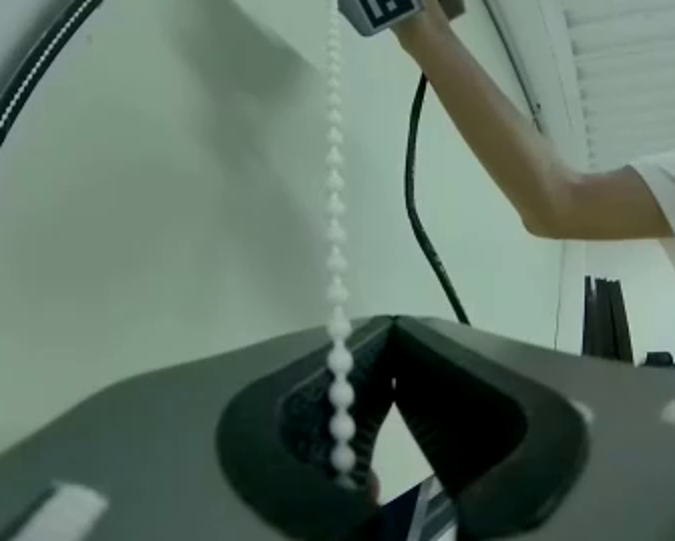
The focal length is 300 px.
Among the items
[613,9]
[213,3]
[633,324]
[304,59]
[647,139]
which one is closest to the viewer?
[213,3]

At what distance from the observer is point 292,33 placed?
0.285 m

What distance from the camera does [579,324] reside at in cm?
224.1

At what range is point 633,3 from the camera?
0.624 m

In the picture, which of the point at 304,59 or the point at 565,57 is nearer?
the point at 304,59

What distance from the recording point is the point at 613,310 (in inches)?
84.80

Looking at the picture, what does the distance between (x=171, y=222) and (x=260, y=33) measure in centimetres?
21.6

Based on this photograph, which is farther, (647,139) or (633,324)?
(633,324)

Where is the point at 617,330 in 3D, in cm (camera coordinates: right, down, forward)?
(238.0, 72.1, 209.3)

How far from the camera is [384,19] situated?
0.632ft

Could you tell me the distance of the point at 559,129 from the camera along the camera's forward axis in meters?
1.474

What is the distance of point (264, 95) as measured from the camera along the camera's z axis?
11.13 inches

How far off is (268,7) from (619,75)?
2.127m

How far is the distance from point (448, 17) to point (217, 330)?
0.405 metres

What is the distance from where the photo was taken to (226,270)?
0.948ft

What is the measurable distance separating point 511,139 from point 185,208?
0.309 metres

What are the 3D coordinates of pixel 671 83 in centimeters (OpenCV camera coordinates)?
(204.2, -98.0, 91.9)
